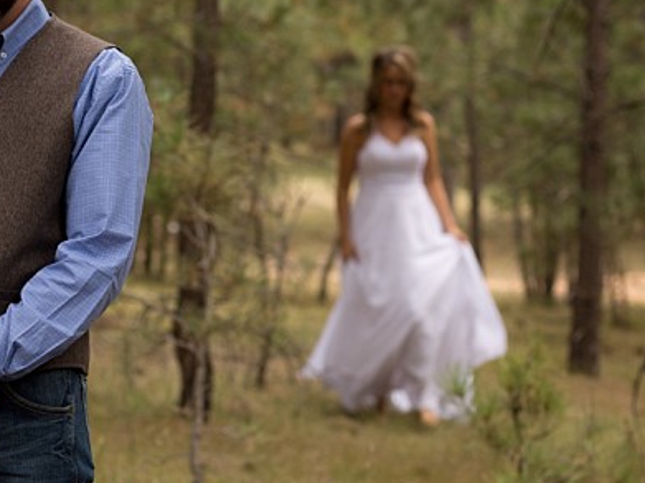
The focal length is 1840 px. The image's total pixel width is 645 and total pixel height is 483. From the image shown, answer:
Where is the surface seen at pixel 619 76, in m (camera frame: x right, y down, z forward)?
(2.63, -1.47, 16.57)

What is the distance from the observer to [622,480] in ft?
25.3

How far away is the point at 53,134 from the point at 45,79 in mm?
107

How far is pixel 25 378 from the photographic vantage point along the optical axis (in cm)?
326

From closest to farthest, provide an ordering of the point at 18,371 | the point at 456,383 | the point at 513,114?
the point at 18,371
the point at 456,383
the point at 513,114

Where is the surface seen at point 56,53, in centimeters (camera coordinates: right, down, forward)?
(-49, -35, 334)

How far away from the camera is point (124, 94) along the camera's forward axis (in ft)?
10.9

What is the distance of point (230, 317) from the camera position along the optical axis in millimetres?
7551

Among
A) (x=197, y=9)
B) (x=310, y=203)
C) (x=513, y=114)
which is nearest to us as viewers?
(x=197, y=9)

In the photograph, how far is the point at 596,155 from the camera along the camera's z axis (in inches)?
530

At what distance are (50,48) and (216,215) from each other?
4104mm

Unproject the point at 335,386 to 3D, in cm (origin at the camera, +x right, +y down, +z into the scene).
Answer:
(8, 87, 1108)

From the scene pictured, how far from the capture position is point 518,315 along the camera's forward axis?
62.6ft

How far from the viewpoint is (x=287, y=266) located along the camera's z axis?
29.8 ft

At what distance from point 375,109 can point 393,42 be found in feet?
26.9

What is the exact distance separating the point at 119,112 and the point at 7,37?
0.26 metres

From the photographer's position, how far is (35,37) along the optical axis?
133 inches

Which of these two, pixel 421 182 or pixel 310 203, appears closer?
pixel 421 182

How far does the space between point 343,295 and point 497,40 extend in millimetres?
8456

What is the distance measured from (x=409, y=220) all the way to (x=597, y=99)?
251 cm

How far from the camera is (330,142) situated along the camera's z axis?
115ft

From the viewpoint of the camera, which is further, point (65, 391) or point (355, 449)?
point (355, 449)
